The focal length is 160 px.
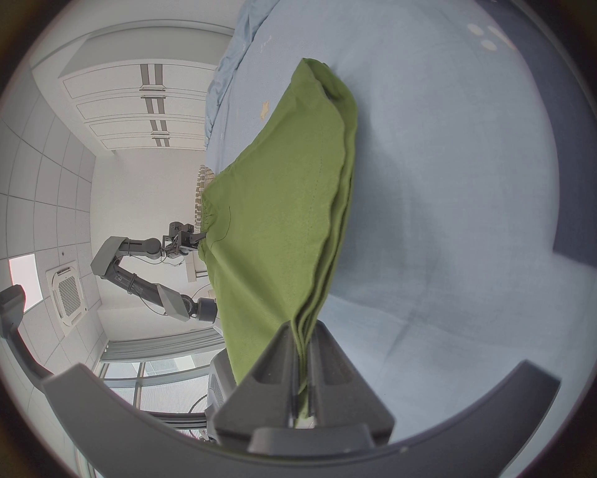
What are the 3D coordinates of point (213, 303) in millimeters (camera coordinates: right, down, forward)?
(-283, 214, 482)

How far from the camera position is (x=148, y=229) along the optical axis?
1987 mm

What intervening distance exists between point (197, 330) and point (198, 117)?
3816 mm

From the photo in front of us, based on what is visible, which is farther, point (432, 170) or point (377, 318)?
point (377, 318)

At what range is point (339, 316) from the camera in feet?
0.418

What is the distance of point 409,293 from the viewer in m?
0.082

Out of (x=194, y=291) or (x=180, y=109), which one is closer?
(x=180, y=109)

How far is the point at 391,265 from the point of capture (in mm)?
91

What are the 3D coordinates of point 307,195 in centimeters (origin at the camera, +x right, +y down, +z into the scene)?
(0.8, -3.6, 12.7)

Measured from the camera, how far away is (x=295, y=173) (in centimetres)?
14.2

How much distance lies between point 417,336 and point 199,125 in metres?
2.305

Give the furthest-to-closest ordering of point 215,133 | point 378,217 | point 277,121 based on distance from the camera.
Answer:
point 215,133, point 277,121, point 378,217

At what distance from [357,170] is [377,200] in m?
0.026

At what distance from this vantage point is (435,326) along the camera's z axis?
67 mm

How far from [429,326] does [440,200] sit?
0.071 metres

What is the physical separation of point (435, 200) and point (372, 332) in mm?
96

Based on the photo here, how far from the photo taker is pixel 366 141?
9.6cm

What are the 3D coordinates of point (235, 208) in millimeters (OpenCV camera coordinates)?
(-107, -55, 266)

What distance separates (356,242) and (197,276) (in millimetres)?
3732

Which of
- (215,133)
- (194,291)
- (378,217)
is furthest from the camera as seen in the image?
(194,291)

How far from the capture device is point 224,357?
25.7cm

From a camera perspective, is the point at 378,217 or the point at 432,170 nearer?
the point at 432,170

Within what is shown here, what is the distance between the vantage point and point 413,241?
0.079 metres
